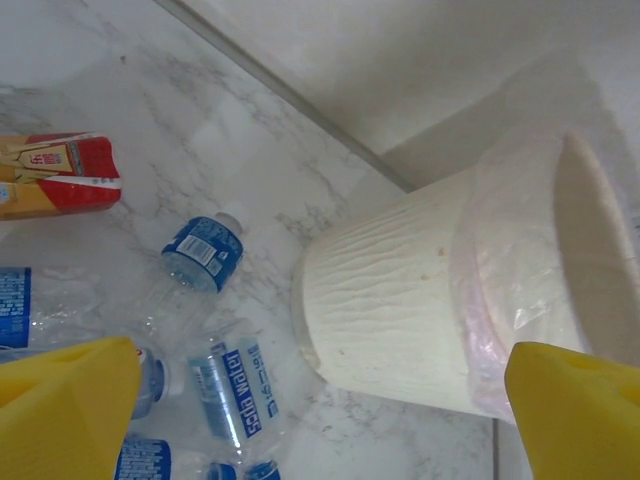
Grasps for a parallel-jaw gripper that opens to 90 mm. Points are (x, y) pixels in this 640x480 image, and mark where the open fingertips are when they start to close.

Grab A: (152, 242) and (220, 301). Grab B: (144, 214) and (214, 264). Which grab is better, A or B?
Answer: A

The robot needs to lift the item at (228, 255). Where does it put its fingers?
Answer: [[189, 208], [228, 293]]

